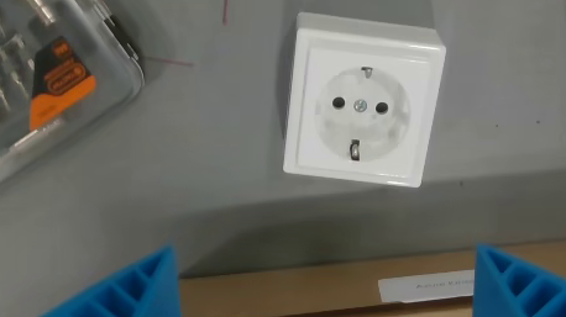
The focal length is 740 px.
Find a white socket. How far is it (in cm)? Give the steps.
Location: (366, 77)
Edges: (290, 92), (434, 109)
Size in the image = √((434 - 290)² + (109 - 92)²) = 145 px
True size ≈ 6.0 cm
Distance from the camera = focal length × true size / size in the image = 740 × 6.0 / 145 = 30.6 cm
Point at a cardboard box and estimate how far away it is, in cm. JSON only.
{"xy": [249, 311], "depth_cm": 35.0}
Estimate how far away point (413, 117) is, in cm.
31.3
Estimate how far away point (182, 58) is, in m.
0.349
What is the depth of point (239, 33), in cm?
34.5
